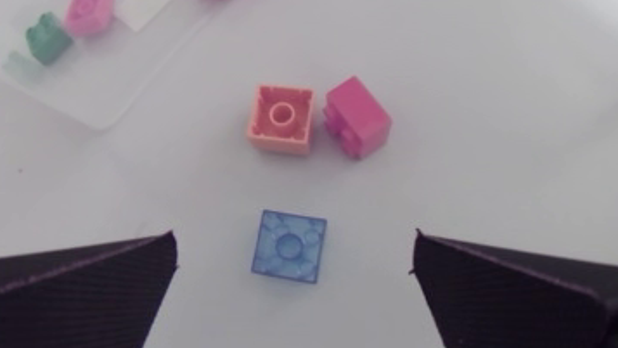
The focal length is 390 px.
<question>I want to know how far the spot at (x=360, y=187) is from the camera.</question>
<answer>21.2 cm</answer>
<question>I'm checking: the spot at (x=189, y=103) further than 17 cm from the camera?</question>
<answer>yes</answer>
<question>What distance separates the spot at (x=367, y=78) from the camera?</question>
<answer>22.9 cm</answer>
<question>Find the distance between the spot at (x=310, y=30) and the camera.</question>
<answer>24.2 cm</answer>
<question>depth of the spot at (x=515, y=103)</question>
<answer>21.7 cm</answer>
